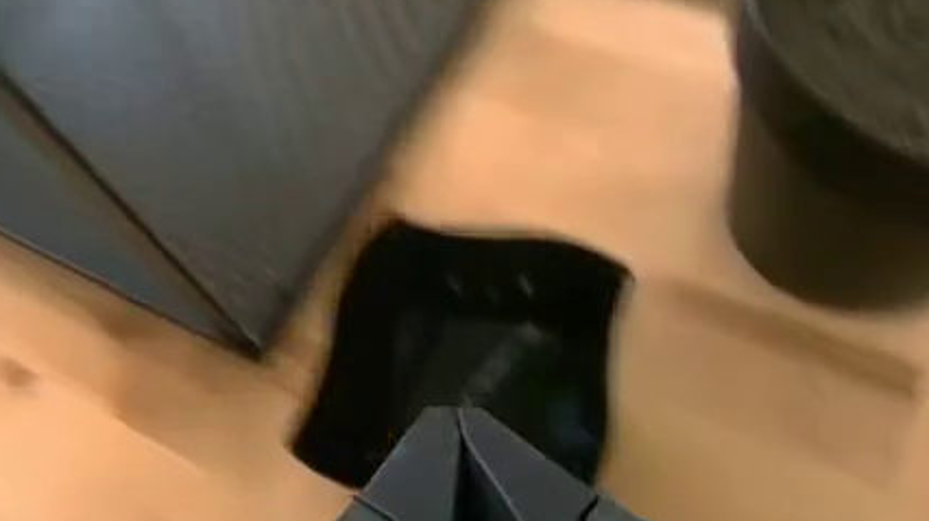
### How far away along the pointing direction is the small glossy black wavy-edged dish at (476, 314) from the gripper fingertips?
A. 5.4 inches
B. 7.9 inches
A

### Based on this wrist cam shot, is the small glossy black wavy-edged dish at (476, 314) left of where the TCP is now?
A. Yes
B. No
B

